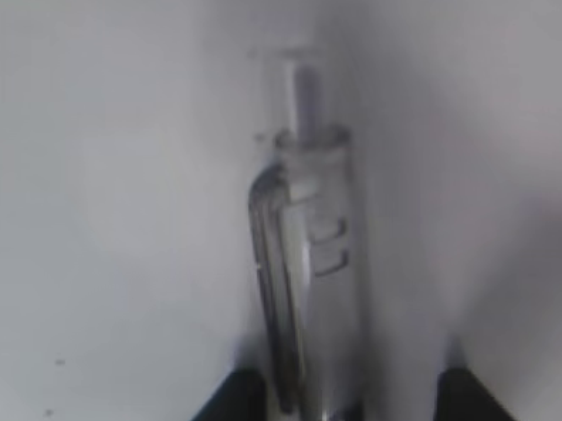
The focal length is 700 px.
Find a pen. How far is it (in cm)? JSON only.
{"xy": [304, 211], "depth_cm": 9.5}
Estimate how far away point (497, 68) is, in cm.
9.4
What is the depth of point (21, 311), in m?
0.110
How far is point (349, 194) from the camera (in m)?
0.096
